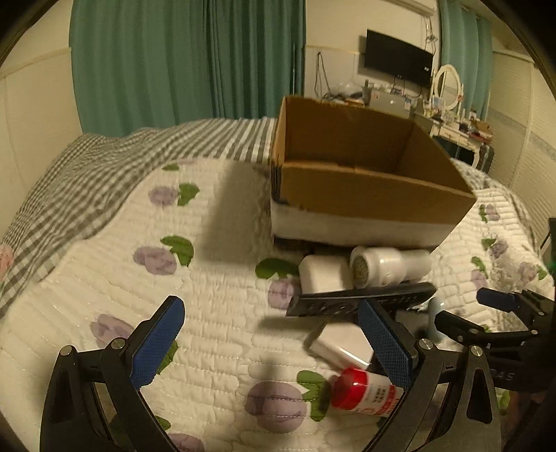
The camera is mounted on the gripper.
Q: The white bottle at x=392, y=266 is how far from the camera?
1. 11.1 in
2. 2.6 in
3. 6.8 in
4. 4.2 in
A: 3.
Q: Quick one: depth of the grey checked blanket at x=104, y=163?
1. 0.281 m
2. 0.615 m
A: 1.
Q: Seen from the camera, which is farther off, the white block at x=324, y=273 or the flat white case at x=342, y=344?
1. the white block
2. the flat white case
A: 1.
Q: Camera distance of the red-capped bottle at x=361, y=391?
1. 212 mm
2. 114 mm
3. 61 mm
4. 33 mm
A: 2.
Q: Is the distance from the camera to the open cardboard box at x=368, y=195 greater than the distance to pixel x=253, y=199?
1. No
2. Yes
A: 1.
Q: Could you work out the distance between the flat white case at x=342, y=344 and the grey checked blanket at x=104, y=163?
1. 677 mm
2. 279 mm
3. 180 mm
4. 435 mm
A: 4.
